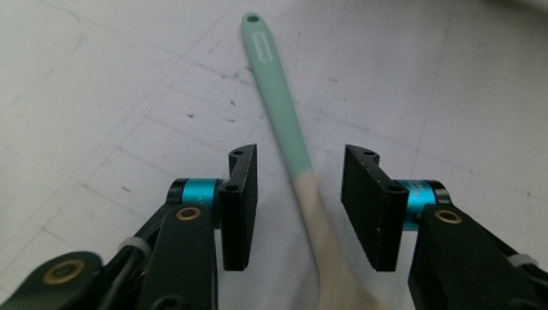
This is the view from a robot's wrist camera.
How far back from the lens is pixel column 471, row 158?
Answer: approximately 12.8cm
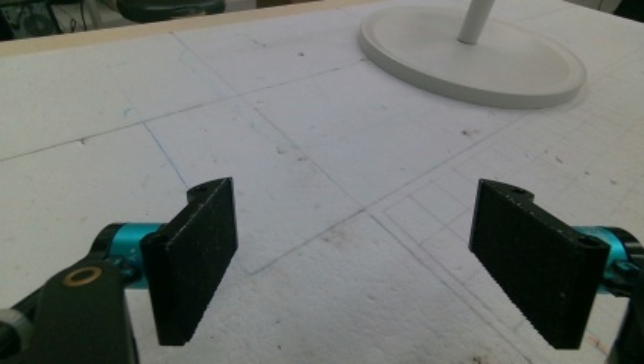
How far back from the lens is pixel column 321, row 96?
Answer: approximately 23.7cm
